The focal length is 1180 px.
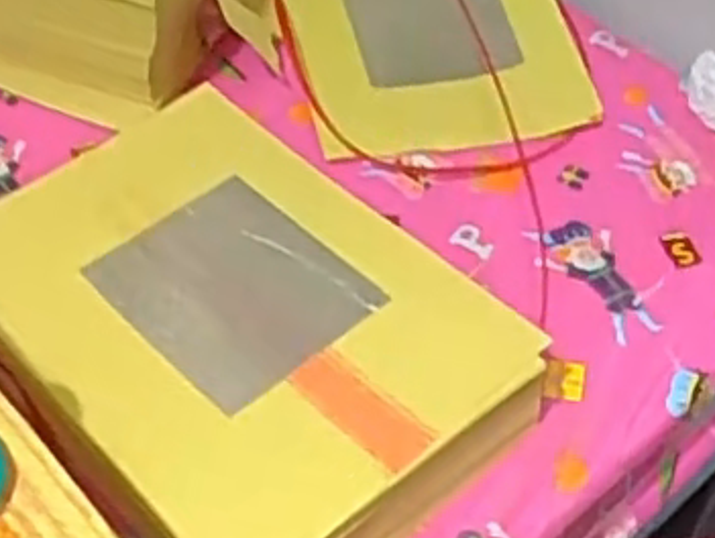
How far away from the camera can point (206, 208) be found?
54.5cm

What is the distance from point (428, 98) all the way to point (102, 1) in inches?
7.38

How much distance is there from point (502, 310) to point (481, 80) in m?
0.189

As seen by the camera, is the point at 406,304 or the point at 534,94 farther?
the point at 534,94

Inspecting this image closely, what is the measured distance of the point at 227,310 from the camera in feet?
1.748

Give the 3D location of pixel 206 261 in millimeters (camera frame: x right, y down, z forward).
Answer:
(-69, -3, 537)

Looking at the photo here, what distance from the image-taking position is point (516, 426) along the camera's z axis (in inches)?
19.27

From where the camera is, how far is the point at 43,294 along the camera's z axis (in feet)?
1.651

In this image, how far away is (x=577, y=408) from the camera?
532 millimetres

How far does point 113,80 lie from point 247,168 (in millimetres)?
130

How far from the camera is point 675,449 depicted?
0.546 m

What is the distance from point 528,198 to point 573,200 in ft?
0.076

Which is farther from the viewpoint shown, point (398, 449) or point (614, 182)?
point (614, 182)

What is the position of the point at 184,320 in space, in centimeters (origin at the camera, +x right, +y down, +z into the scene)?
(-7.8, 2.4, 53.5)

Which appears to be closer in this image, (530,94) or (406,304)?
(406,304)

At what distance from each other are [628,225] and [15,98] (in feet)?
1.127

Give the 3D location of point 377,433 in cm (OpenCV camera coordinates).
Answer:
(0.8, 6.5, 46.9)

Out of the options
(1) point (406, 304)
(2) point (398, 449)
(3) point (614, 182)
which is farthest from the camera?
(3) point (614, 182)

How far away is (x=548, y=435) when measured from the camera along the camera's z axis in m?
0.521

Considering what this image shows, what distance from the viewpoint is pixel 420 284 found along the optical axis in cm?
51.9

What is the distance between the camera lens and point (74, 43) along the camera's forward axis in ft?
2.055

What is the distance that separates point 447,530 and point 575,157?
0.230 m

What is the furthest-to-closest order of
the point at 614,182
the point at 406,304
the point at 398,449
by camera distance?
1. the point at 614,182
2. the point at 406,304
3. the point at 398,449
